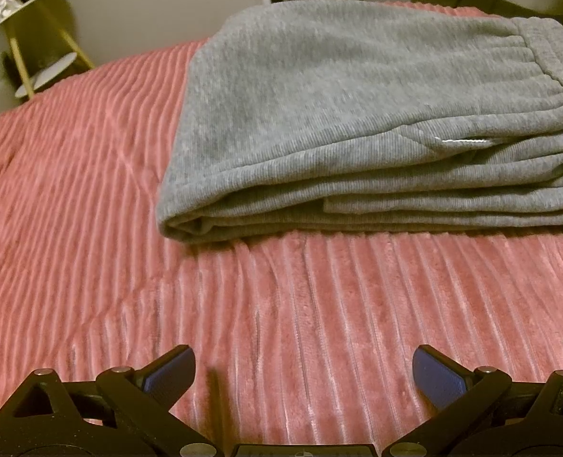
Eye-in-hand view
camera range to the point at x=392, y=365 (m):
0.152
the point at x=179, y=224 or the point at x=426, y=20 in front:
point at x=179, y=224
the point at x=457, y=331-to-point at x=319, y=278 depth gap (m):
0.029
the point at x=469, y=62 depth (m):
0.217
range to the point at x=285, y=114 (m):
0.213
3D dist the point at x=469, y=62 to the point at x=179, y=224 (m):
0.232
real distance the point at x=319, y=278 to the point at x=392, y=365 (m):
0.059
